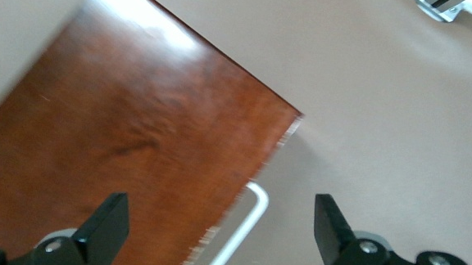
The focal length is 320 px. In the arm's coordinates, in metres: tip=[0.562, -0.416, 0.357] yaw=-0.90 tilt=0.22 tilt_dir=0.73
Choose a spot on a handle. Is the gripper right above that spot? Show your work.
Handle: pixel (245, 228)
Where the gripper would land: (233, 172)
Error right in the image ~ 0.008 m
Error up in the image ~ -0.115 m
Image right, in the arm's axes = (cos(yaw), sin(yaw)) = (cos(-0.90), sin(-0.90)) = (0.622, -0.783)
Image up, in the arm's axes = (-sin(yaw), cos(yaw)) = (0.783, 0.622)
Move = error right * image right + error up * image up = 0.008 * (0.622, -0.783) + (-0.115) * (0.783, 0.622) = (-0.085, -0.078) m
New position = tip + move = (0.562, -0.416) + (-0.085, -0.078) = (0.477, -0.494) m
Distance to move = sqrt((-0.085)**2 + (-0.078)**2) = 0.115 m
Lined up (within 0.02 m)? 0.115 >= 0.02, so no
